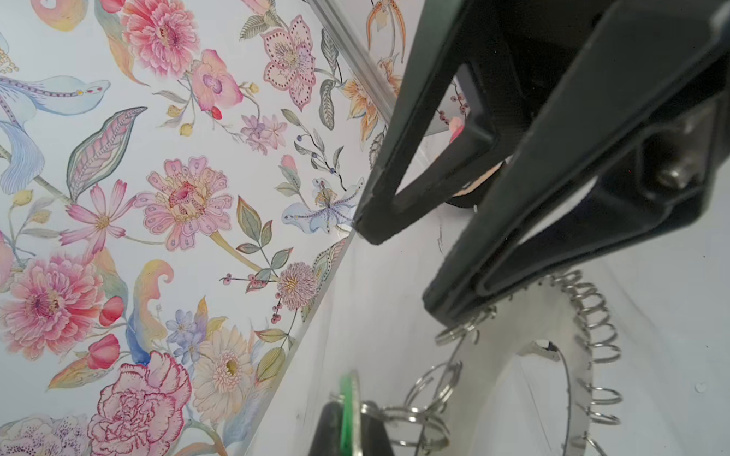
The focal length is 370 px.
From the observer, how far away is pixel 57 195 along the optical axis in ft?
1.559

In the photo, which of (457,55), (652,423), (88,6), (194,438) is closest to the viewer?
(457,55)

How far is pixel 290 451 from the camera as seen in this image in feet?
1.753

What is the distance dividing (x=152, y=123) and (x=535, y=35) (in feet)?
1.976

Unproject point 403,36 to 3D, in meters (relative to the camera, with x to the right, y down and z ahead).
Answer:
(0.081, -0.382, 0.776)

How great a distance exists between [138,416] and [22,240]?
0.276m

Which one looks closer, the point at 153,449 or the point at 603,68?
the point at 603,68

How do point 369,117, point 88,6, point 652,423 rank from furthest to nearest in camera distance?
1. point 369,117
2. point 88,6
3. point 652,423

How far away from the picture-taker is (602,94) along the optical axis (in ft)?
0.255

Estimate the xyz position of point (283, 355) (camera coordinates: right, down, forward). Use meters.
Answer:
(-0.158, 0.226, 0.704)

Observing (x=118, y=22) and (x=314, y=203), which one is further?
(x=314, y=203)

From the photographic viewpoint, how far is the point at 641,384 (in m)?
0.349

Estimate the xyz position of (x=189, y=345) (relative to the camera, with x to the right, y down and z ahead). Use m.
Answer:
(-0.283, 0.176, 0.586)

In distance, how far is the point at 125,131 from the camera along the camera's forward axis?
534 millimetres

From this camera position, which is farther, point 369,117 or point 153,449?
point 369,117

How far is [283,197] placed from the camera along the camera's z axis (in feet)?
2.399

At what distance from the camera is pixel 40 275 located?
459 mm

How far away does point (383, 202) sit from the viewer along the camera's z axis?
12.8 centimetres

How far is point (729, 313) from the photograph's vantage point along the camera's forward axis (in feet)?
1.126

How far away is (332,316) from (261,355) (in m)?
0.149

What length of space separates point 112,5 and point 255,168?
31.2 cm

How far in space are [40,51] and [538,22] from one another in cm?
62.1

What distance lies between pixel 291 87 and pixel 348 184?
235 millimetres
